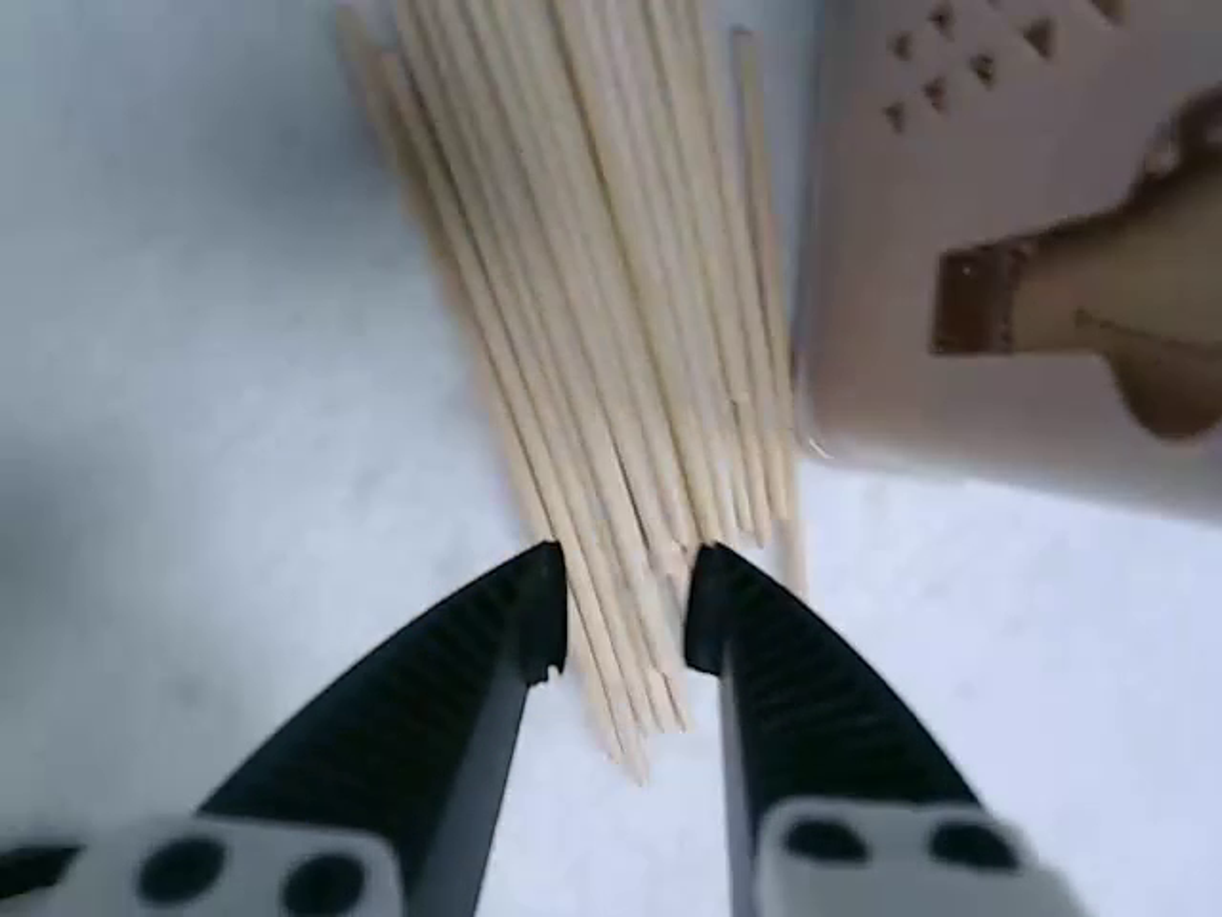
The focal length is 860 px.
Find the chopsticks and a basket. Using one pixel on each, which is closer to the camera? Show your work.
Chopsticks: pixel (573, 287), depth ≈ 22.2 cm
Basket: pixel (1012, 134), depth ≈ 15.3 cm
Compare the depths: 15.3 < 22.2
Answer: basket
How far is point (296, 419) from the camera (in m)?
0.208
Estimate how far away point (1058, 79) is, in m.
0.142
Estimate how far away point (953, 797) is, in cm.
8.3
